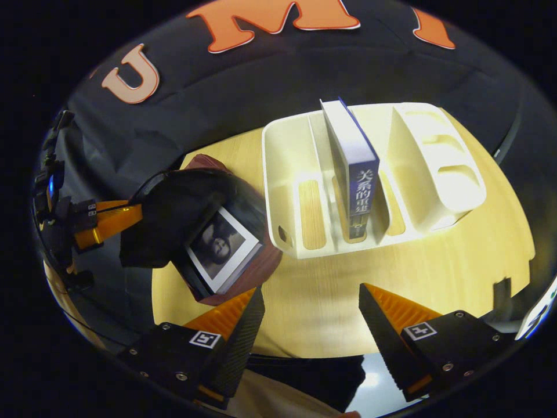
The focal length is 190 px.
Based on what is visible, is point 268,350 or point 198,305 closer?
point 268,350

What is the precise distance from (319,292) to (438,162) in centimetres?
33.7

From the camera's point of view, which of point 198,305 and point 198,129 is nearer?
point 198,305

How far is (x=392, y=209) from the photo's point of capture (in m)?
0.344

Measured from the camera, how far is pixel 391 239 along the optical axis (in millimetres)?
315

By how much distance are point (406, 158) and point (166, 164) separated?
864 mm

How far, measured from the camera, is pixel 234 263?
1.127ft

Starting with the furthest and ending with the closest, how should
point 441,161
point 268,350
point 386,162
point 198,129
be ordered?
point 198,129 → point 386,162 → point 268,350 → point 441,161

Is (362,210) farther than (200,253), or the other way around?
(200,253)

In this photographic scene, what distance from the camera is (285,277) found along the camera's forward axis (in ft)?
1.155

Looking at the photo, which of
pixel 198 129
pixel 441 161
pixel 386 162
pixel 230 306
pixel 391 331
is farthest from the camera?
pixel 198 129

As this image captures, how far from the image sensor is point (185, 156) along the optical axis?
2.409ft

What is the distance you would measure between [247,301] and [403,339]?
10.5cm

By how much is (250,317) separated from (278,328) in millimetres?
270

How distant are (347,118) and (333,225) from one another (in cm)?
24.7

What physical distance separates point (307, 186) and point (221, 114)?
40.6 centimetres

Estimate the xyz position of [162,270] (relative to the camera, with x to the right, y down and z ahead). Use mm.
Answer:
(-369, 209, 472)

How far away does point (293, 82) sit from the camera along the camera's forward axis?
16.01 inches

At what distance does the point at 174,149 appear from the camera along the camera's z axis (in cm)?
68.7

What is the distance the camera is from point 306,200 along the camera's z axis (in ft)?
1.364

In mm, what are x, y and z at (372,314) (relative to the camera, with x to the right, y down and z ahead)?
(60, 80, 93)

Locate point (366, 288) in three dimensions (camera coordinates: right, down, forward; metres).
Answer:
(0.066, 0.069, 0.119)

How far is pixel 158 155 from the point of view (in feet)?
2.182
